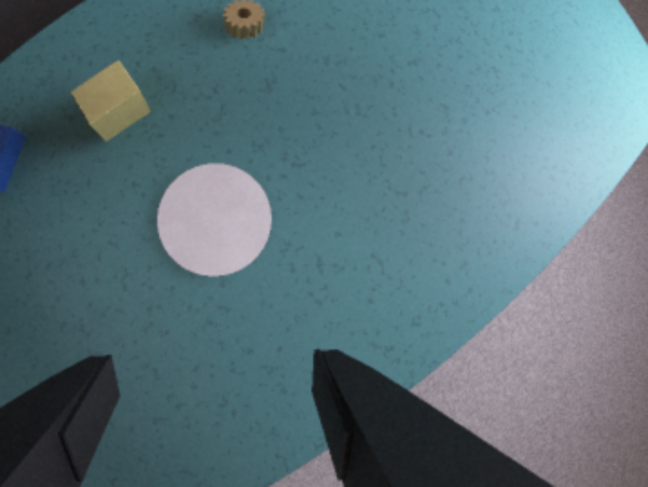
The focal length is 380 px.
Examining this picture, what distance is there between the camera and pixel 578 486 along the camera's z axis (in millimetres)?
1244

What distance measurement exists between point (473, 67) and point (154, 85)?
1.177 ft

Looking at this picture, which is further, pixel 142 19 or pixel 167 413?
pixel 142 19

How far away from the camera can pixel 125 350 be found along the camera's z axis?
0.31 m

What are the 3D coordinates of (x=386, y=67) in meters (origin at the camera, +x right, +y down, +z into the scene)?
(0.073, -0.190, 0.388)

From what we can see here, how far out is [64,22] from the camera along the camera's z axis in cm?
31.6

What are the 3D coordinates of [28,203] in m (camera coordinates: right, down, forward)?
(-0.284, -0.049, 0.295)

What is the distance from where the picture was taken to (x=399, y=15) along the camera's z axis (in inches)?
15.77

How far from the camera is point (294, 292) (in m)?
0.34

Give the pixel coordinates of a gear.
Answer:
[243,26]

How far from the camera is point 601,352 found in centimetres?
128.8

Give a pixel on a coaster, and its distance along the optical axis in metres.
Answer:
(214, 219), 0.331 metres

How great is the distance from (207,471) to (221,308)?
16.4cm

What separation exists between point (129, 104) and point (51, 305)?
0.20 metres

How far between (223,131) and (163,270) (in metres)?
0.14

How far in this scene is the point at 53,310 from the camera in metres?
0.29

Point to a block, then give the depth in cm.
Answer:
[111, 100], 27.8 cm

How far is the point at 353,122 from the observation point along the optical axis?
37.3 centimetres
